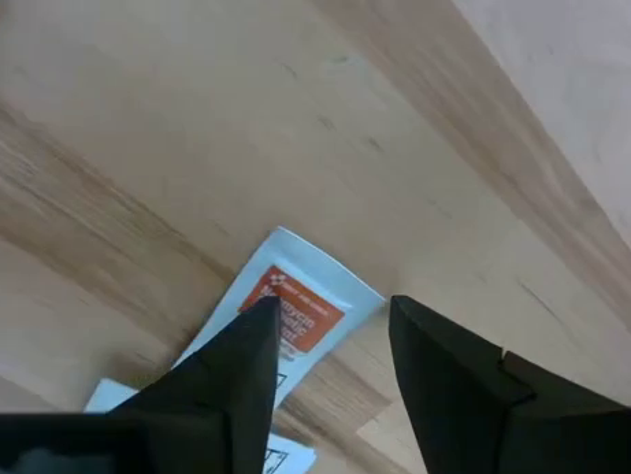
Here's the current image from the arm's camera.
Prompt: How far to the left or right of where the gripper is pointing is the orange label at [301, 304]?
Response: 0.4 in left.

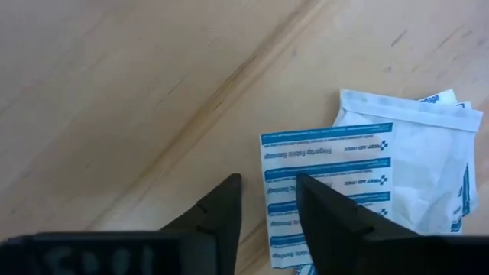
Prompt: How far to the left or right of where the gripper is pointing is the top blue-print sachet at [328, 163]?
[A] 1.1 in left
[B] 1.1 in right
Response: B

